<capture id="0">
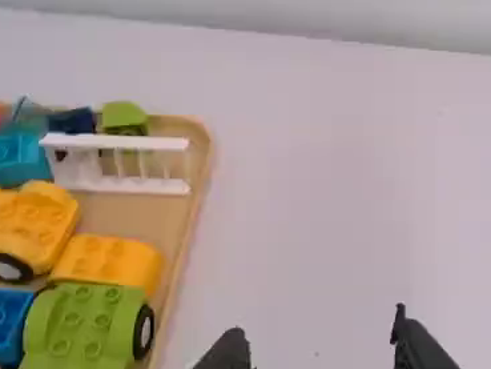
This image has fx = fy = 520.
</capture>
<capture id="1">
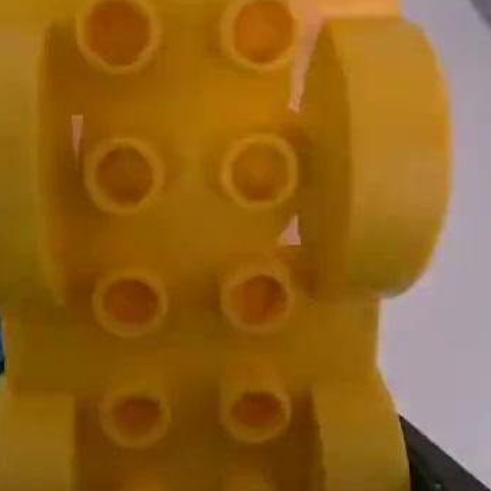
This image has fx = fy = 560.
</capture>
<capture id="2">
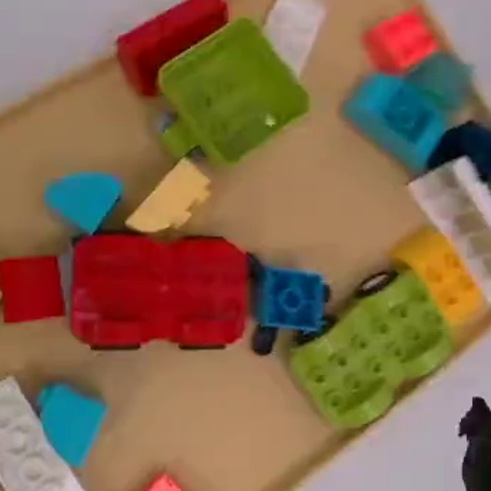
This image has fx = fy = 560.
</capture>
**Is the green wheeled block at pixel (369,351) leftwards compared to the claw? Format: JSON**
{"answer": false}

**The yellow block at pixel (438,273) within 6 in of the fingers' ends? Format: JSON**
{"answer": false}

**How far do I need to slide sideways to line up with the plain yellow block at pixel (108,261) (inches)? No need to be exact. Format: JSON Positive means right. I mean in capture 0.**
{"right_in": -5}

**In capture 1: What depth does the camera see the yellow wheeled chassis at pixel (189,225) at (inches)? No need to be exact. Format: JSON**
{"answer_in": 3}

